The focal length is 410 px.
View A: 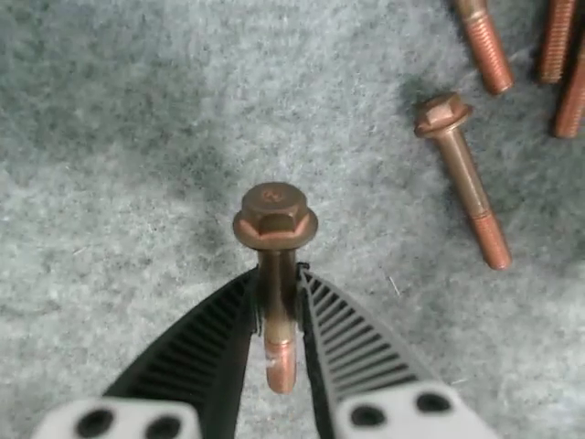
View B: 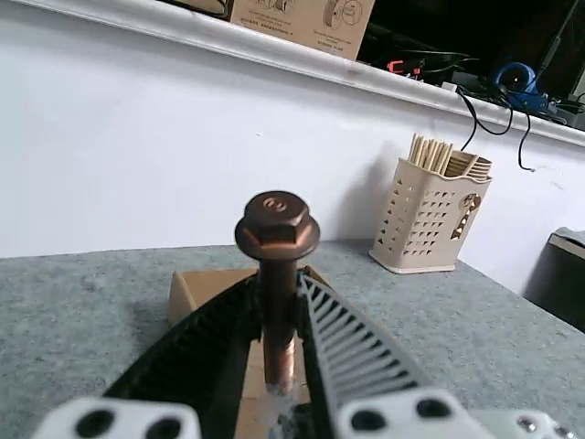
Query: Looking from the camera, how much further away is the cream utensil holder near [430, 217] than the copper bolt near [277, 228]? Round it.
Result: I'd say 21 inches.
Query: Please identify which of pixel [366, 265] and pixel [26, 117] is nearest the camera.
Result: The nearer one is pixel [26, 117].
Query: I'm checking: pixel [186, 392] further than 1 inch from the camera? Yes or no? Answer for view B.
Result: Yes.
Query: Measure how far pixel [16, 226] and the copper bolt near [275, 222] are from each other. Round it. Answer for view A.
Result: Just about 5 inches.
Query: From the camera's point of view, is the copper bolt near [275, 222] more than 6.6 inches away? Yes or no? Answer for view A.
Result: No.
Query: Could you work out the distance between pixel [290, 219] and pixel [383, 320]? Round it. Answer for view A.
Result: approx 4 inches
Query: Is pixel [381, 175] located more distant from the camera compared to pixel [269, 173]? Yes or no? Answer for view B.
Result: Yes.
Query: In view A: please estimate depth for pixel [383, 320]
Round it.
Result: About 7 inches.
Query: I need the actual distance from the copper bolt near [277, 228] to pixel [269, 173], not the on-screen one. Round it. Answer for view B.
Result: Roughly 20 inches in a straight line.
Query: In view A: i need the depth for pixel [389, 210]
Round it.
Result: Maybe 7 inches.
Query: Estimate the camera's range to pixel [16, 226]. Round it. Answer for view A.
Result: Around 6 inches.
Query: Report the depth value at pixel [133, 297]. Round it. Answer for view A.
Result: I'd say 7 inches.
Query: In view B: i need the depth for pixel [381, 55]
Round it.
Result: 28 inches from the camera.
